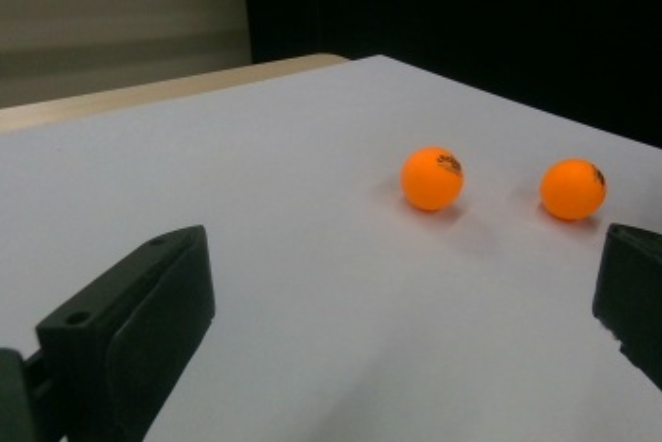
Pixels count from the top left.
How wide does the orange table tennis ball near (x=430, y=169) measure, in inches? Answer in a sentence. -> For the orange table tennis ball near (x=430, y=169), the width is 1.5 inches.
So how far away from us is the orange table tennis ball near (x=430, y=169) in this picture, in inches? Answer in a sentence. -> Seen from the camera, the orange table tennis ball near (x=430, y=169) lies at a depth of 9.7 inches.
